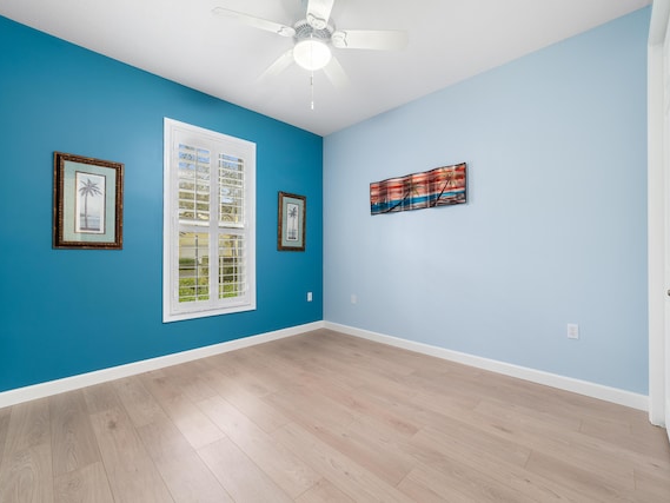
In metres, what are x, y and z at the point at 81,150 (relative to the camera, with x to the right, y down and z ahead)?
(-1.99, -0.80, 2.36)

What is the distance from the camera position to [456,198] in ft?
9.52

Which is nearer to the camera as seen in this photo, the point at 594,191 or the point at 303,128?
the point at 594,191

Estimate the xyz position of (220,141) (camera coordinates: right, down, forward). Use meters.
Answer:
(-1.21, -1.16, 3.19)

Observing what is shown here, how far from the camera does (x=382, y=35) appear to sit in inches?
73.8

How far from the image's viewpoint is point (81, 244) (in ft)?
7.73

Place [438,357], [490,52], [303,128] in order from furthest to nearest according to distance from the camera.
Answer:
1. [303,128]
2. [438,357]
3. [490,52]

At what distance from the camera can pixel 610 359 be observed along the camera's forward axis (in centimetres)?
215

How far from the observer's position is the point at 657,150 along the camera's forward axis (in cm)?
186

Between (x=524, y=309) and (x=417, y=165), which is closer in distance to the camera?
(x=524, y=309)

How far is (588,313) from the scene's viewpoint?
88.3 inches

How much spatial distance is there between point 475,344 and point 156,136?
3.50 meters

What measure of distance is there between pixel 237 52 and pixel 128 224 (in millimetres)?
1707

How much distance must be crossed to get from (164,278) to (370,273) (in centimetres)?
222

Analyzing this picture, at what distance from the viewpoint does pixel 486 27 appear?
2.20 meters

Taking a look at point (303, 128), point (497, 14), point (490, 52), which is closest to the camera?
point (497, 14)

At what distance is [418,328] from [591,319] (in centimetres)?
144

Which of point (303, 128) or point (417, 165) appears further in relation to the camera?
point (303, 128)

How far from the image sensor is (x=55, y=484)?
1.36 meters

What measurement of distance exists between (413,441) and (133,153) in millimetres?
3058

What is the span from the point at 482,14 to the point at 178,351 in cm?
368

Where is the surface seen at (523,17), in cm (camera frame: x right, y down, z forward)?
(130, -162, 211)

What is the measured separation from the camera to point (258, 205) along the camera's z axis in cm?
355
